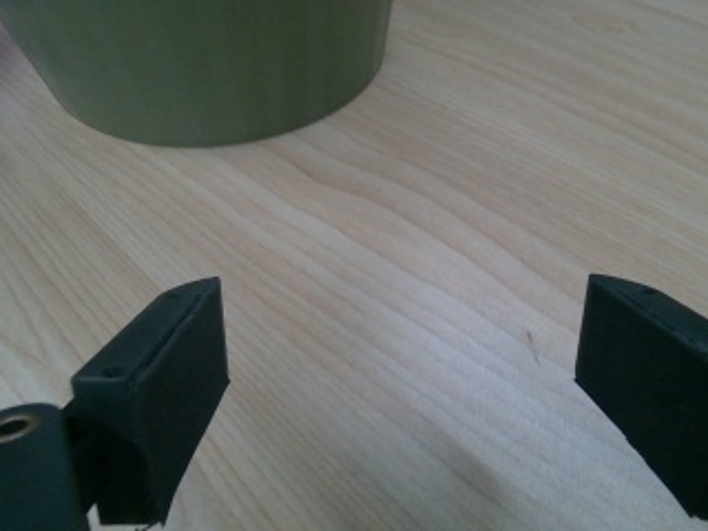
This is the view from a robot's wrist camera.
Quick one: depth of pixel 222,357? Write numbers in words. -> ninety-four millimetres
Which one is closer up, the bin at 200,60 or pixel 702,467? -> pixel 702,467
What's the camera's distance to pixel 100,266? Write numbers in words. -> one hundred fifty-nine millimetres
